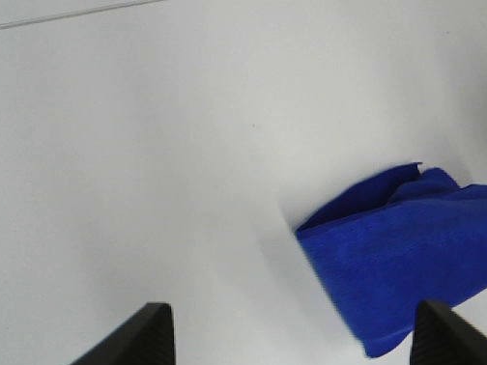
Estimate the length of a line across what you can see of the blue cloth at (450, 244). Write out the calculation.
Real span: about 13.1 cm
Edges: (403, 165), (479, 291)
Span in the image = sqrt((479 - 403)^2 + (291 - 165)^2) = 147 px
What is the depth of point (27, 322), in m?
0.340
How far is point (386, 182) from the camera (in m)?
0.437
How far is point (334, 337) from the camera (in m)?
0.402
